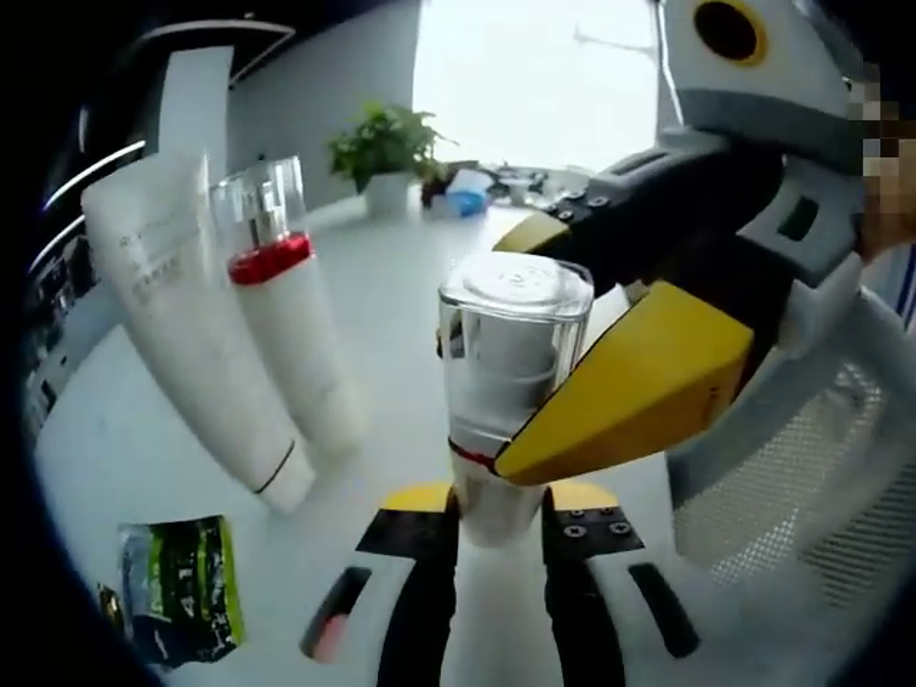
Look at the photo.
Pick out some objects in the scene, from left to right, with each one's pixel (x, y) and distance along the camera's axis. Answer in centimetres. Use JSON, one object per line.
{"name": "green potted plant", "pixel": [392, 146], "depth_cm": 65.0}
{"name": "blue plastic object", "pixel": [464, 203], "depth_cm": 72.0}
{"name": "white squeeze tube", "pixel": [513, 325], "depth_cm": 5.3}

